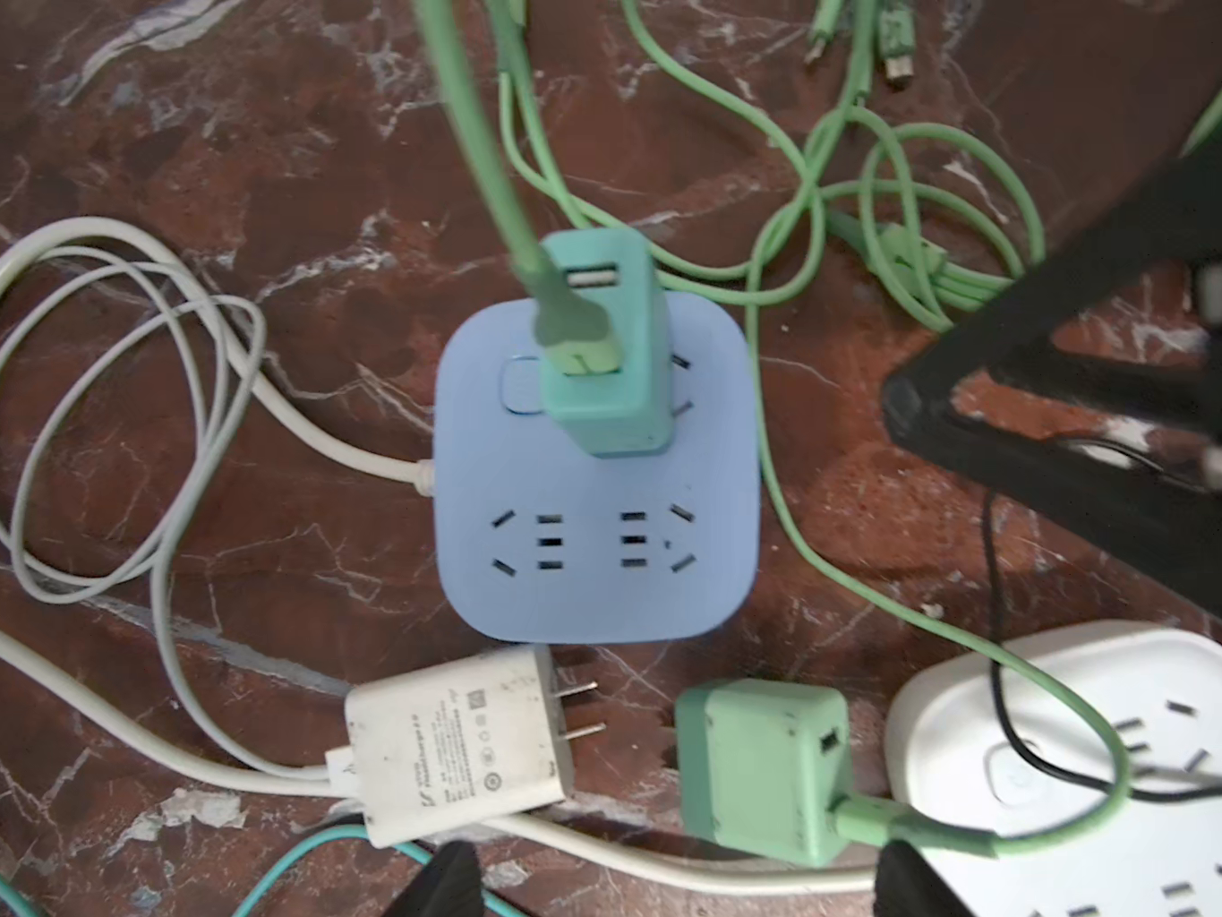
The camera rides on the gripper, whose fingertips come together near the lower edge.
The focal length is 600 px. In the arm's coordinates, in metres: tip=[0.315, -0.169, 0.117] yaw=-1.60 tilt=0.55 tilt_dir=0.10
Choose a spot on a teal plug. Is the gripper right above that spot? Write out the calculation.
Teal plug: at (612, 412)
Going straight down, the gripper lands at: (693, 744)
Gap right in the image ≈ -0.015 m
Gap up in the image ≈ 0.079 m
Image right, in the arm's axes = (cos(yaw), sin(yaw)) = (cos(-1.60), sin(-1.60)) = (-0.029, -1.000)
Image up, in the arm's axes = (-sin(yaw), cos(yaw)) = (1.000, -0.029)
Move = gap right · image right + gap up · image up = -0.015 · (-0.029, -1.000) + 0.079 · (1.000, -0.029) = (0.079, 0.013) m
Target = tip + move = (0.315, -0.169) + (0.079, 0.013) = (0.394, -0.156) m
Length of the move = √(0.079² + 0.013²) = 0.080 m
Lined up (within 0.02 m)? 0.080 ≥ 0.02, so no
